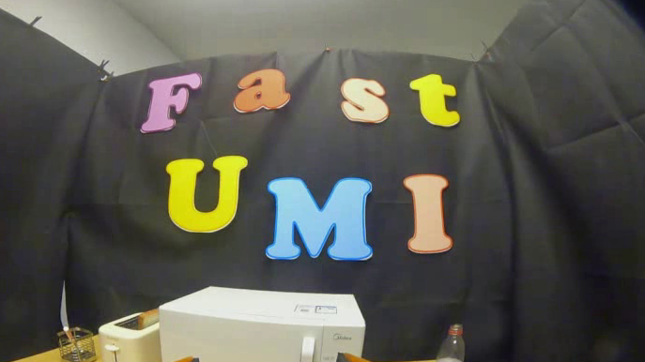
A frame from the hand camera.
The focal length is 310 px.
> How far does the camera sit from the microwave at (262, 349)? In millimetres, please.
Close to 453 mm.
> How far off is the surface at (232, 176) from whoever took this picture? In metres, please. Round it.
It's about 1.05 m away.
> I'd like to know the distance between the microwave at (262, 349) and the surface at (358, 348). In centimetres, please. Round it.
My estimate is 17 cm.
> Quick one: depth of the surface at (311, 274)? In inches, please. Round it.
Roughly 36 in.
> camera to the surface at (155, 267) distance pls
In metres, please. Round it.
Looks like 0.93 m.
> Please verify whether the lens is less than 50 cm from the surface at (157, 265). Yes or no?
no
